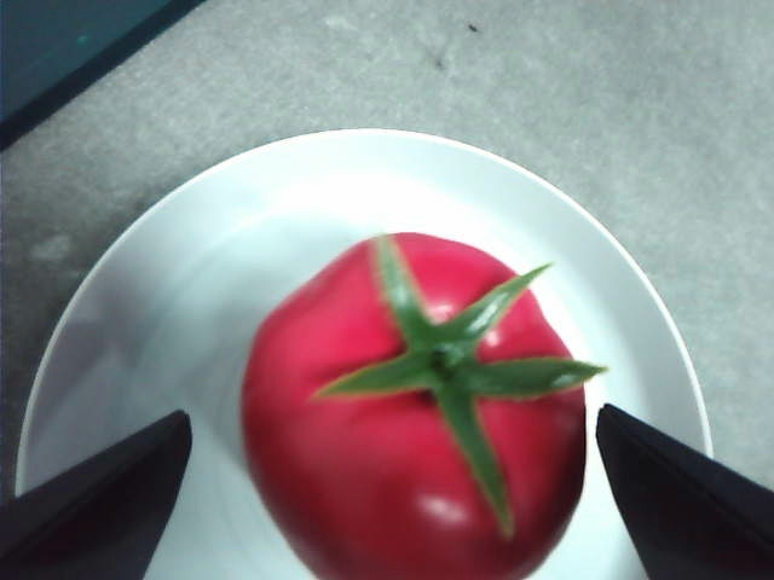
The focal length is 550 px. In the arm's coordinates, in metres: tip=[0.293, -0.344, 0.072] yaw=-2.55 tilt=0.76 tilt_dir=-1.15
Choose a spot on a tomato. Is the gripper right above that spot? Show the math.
Tomato: at (413, 412)
Spot straight below the gripper: (400, 422)
Error right in the image ≈ -0.002 m
Error up in the image ≈ -0.002 m
Image right, in the arm's axes = (cos(yaw), sin(yaw)) = (cos(-2.55), sin(-2.55)) = (-0.830, -0.558)
Image up, in the arm's axes = (-sin(yaw), cos(yaw)) = (0.558, -0.830)
Move = error right × image right + error up × image up = -0.002 × (-0.830, -0.558) + (-0.002) × (0.558, -0.830) = (0.001, 0.003) m
Goal = tip + move = (0.293, -0.344) + (0.001, 0.003) = (0.294, -0.341) m
Distance to move = √(0.001² + 0.003²) = 0.003 m
Lined up (within 0.02 m)? 0.003 < 0.02, so yes
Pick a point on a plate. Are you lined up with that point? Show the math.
Plate: at (182, 277)
Spot straight below the gripper: (400, 422)
Error right in the image ≈ -0.059 m
Error up in the image ≈ 0.047 m
Image right, in the arm's axes = (cos(yaw), sin(yaw)) = (cos(-2.55), sin(-2.55)) = (-0.830, -0.558)
Image up, in the arm's axes = (-sin(yaw), cos(yaw)) = (0.558, -0.830)
Move = error right × image right + error up × image up = -0.059 × (-0.830, -0.558) + 0.047 × (0.558, -0.830) = (0.075, -0.006) m
Goal = tip + move = (0.293, -0.344) + (0.075, -0.006) = (0.368, -0.350) m
Distance to move = √(0.075² + (-0.006)²) = 0.075 m
Lined up (within 0.02 m)? 0.075 ≥ 0.02, so no
